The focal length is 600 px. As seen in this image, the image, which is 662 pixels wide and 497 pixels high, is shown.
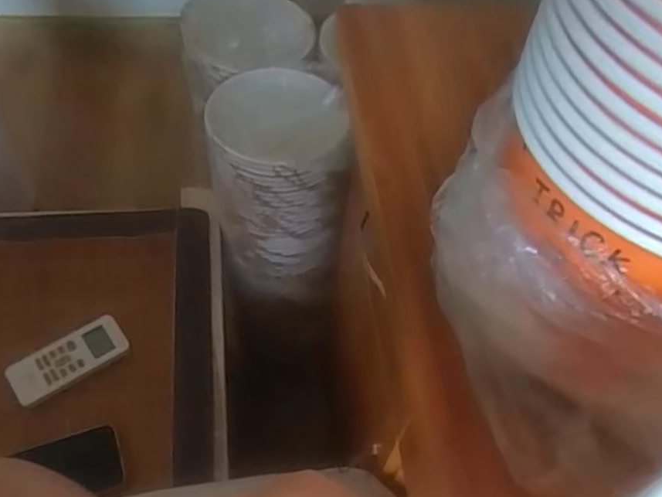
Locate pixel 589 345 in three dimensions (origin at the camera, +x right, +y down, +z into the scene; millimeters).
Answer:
(112, 43, 263)

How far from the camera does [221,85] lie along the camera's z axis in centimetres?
75.2

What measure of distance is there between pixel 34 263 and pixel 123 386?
207mm

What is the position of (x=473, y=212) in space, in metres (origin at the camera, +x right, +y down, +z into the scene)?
(0.070, -0.016, 0.306)

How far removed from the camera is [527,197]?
0.257 metres

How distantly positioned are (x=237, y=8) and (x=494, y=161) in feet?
2.332

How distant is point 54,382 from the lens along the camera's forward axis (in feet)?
2.118

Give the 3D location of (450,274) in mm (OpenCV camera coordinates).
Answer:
(62, 15, 319)

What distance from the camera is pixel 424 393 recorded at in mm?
315

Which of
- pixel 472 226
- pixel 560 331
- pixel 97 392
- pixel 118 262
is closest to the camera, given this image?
pixel 560 331

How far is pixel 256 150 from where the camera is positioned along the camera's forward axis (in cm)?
70.1

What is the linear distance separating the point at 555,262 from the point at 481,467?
0.368 feet

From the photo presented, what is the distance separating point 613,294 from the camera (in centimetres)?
24.2

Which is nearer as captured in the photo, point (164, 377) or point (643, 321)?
point (643, 321)

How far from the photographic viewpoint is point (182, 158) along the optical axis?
66.10 inches

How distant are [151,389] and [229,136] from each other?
0.305 meters

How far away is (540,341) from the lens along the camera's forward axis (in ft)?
0.912

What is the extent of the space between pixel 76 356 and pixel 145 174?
3.683 ft

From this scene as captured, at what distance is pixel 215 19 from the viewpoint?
867 mm

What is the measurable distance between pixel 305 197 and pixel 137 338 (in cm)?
25.6

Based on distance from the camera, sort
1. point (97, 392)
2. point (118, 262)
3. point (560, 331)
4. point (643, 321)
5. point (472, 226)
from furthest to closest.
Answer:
point (118, 262) > point (97, 392) > point (472, 226) > point (560, 331) > point (643, 321)

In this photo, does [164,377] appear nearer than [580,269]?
No

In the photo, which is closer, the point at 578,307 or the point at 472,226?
the point at 578,307
